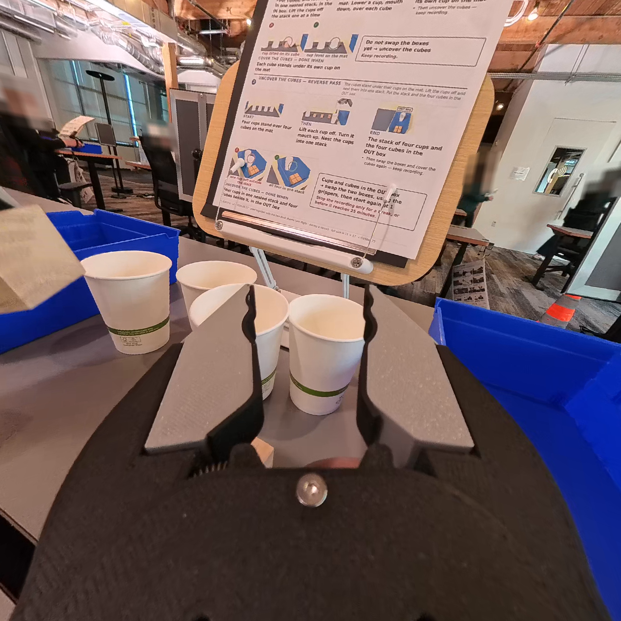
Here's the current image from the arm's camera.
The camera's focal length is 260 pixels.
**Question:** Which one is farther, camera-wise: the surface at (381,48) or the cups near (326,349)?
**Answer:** The surface at (381,48)

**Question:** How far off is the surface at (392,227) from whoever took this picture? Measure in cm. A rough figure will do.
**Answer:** 29 centimetres

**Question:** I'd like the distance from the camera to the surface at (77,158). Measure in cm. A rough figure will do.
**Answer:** 337 centimetres

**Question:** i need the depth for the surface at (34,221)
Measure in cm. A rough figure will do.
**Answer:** 17 centimetres

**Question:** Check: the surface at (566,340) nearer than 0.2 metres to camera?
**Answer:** No

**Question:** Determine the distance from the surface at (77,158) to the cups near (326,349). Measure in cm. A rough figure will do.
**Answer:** 480 centimetres

